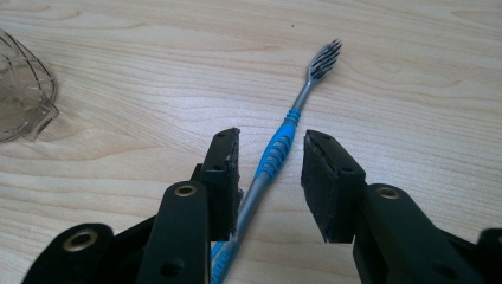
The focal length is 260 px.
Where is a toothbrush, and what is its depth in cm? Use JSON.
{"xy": [224, 252], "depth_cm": 13.4}
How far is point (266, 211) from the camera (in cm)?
14.6
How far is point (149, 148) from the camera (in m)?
0.167
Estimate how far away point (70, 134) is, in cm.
17.7
